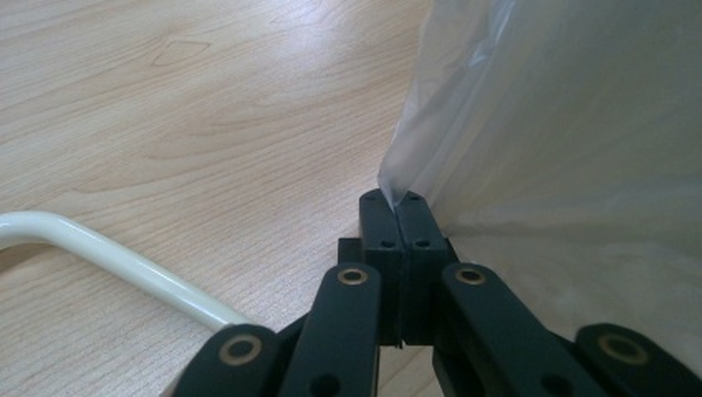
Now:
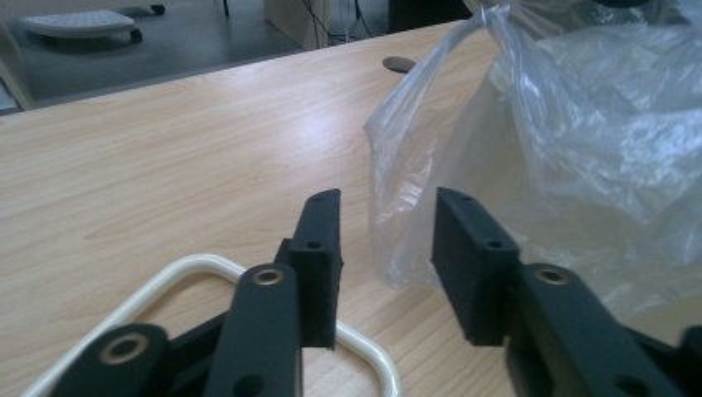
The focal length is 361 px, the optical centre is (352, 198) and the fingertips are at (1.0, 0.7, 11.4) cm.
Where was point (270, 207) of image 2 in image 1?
[174, 116]
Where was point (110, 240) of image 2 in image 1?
out of view
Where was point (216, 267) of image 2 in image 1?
[53, 235]
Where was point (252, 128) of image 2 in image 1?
out of view
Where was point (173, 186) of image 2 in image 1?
[2, 81]
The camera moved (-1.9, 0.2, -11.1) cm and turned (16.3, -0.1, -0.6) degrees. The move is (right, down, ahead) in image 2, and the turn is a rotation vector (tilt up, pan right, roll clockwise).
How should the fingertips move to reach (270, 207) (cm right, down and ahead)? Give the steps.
In image 1: (174, 116)
Lens distortion: small
Without the rotation = (174, 116) rotated by (-16.3, 0.1, 0.6) degrees = (179, 218)
Disparity in x = 179 - 270 = -91 px
Pixels from centre = 179 - 352 = -173 px
Depth = (focal length × move right - pixels from centre × move ahead) / disparity = (361 × (-1.9) - (-173) × (-11.1)) / (-91) = (-685.9 - 1920.3) / (-91) = -2606.2 / (-91) = 28.6 cm
Right of the camera = (x - centre x) × depth / focal length = (270 - 352) × 28.6 / 361 = -6.5 cm
Down from the camera = (y - centre y) × depth / focal length = (207 - 198) × 28.6 / 361 = 0.7 cm
Offset = (right, down, depth) - fingertips = (-6.5, 0.7, 28.6) - (1.0, 0.7, 11.4) = (-7.5, 0.0, 17.2) cm
Would the fingertips close on that exact spot? no
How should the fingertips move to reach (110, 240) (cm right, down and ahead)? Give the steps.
In image 1: out of view, so can't triangulate
Depth by eye ≈ 24.5 cm
Right of the camera ≈ -16.6 cm
Down from the camera ≈ 2.9 cm
Offset = (right, down, depth) - fingertips = (-16.6, 2.9, 24.5) - (1.0, 0.7, 11.4) = (-17.6, 2.2, 13.1) cm
Would the fingertips close on that exact spot? no
